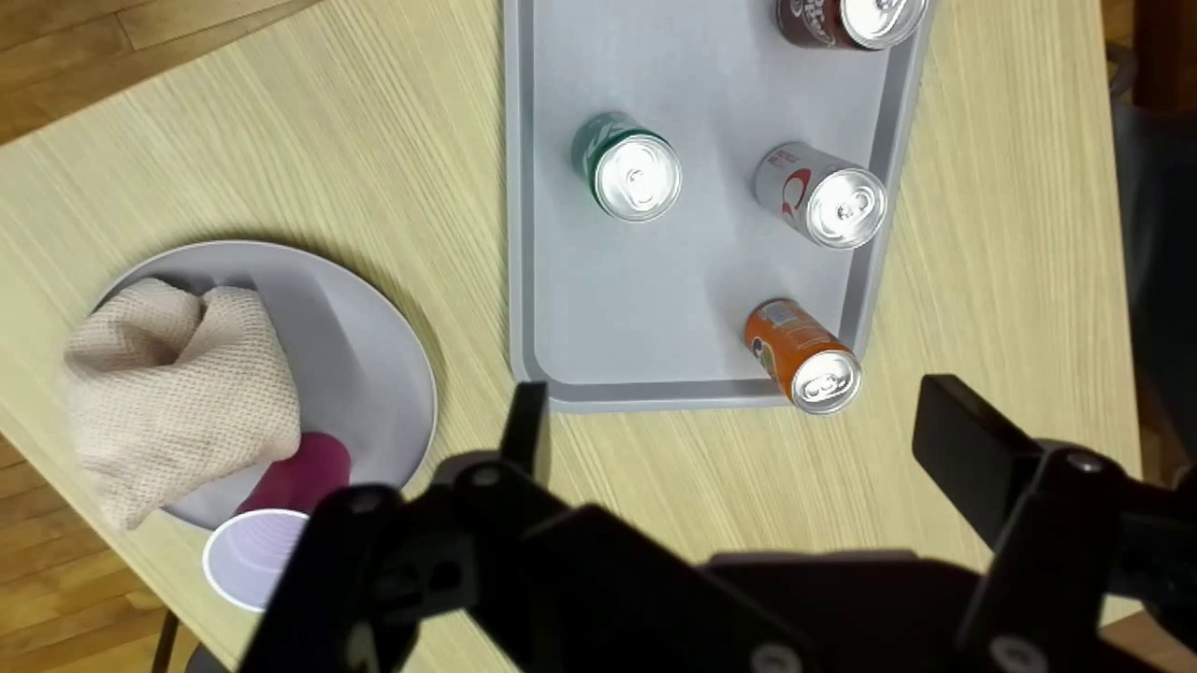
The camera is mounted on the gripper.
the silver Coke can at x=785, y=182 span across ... 55 millimetres
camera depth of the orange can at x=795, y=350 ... 501 millimetres
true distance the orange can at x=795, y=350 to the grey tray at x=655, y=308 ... 122 millimetres
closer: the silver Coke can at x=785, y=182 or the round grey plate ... The silver Coke can
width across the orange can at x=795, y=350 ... 55 millimetres
